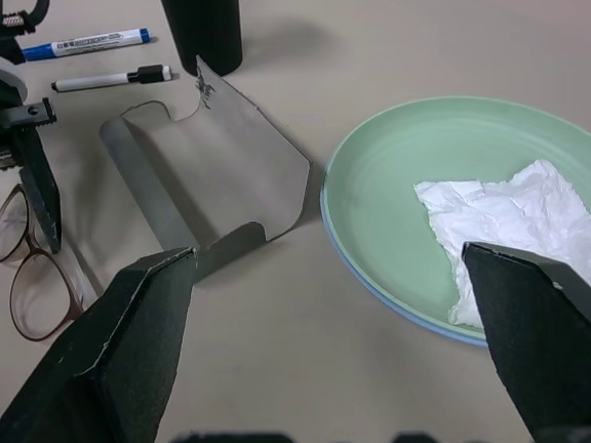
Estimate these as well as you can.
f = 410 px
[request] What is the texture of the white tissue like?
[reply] Crumpled and wrinkled
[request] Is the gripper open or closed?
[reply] The gripper is open.
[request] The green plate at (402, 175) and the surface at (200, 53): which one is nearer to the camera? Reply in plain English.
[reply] Between the green plate at (402, 175) and the surface at (200, 53), the one more in the foreground is the green plate at (402, 175).
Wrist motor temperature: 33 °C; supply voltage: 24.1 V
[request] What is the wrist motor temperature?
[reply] 33 °C
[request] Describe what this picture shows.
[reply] A tabletop seen from a gripper's camera, with a crumpled white tissue on a green plate, a bent grey sheet-like object, two markers, a pair of glasses and a dark cylindrical object.
